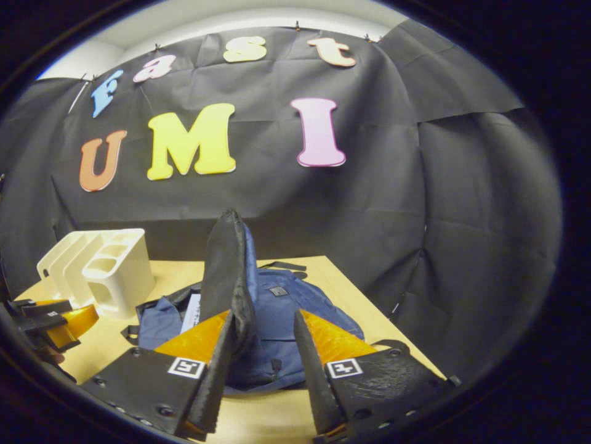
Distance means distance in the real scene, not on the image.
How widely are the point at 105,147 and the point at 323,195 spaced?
1003 mm

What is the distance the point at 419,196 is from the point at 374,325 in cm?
58.4

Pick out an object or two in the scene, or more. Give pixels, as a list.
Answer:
- bookshelf [109,271]

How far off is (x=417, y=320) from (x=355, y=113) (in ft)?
3.26

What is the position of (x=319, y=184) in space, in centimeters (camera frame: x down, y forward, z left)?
(-14.6, 67.6, -8.3)

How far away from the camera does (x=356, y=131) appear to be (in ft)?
2.15

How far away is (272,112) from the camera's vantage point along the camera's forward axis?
63.0cm

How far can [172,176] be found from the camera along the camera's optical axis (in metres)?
0.62

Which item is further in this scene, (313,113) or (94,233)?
(313,113)

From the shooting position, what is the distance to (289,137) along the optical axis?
0.64 m

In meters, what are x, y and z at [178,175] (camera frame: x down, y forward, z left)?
(-0.203, 0.625, 0.408)

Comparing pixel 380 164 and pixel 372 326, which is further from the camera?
pixel 380 164

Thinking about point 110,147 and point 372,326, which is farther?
point 110,147

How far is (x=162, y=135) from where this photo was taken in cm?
59.2

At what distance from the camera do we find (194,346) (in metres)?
0.07

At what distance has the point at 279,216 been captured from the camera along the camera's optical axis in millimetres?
690

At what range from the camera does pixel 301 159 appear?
0.64 metres

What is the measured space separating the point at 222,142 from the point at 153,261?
587 millimetres
